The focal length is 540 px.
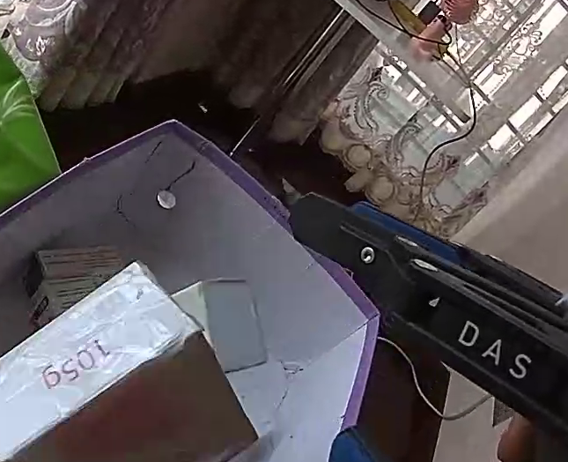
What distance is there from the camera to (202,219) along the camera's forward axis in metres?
0.479

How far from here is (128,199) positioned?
1.587ft

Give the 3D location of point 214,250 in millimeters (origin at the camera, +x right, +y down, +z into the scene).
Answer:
(-63, 18, 487)

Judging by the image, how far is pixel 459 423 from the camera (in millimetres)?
1406

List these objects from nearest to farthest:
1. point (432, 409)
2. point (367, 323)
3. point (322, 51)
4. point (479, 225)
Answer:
point (367, 323)
point (322, 51)
point (432, 409)
point (479, 225)

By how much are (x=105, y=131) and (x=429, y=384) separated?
1.207 m

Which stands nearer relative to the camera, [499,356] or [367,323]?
[499,356]

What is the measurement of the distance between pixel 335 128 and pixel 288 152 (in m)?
0.205

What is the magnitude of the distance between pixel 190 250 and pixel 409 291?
37.4cm

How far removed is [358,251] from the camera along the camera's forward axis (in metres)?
0.173

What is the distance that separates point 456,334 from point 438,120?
5.650 ft

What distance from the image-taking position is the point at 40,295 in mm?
343

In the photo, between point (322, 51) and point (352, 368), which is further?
point (322, 51)

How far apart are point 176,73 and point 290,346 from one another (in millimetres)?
1422

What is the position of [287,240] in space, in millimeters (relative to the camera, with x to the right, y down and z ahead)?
(3, 8, 464)

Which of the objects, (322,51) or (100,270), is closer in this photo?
(100,270)

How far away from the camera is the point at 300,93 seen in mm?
1717

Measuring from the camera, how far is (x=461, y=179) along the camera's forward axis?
5.884ft

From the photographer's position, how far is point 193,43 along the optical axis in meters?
1.660

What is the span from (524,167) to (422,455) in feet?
3.204

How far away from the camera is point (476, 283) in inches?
5.63

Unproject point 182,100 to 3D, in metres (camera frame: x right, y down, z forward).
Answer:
(-0.315, -0.428, 1.721)

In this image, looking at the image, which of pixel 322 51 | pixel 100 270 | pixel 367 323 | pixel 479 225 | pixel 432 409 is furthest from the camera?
pixel 479 225
